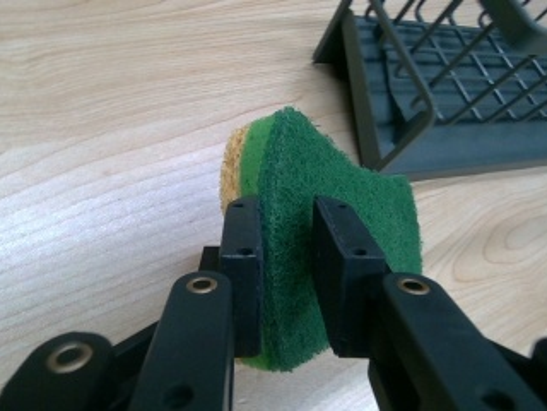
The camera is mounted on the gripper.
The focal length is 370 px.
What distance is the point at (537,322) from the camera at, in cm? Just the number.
21.7
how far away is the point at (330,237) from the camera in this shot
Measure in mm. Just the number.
86
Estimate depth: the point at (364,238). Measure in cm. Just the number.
8.4
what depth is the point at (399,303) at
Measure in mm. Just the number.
66
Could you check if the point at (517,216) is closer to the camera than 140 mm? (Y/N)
N
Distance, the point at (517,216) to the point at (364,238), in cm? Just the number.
21.4
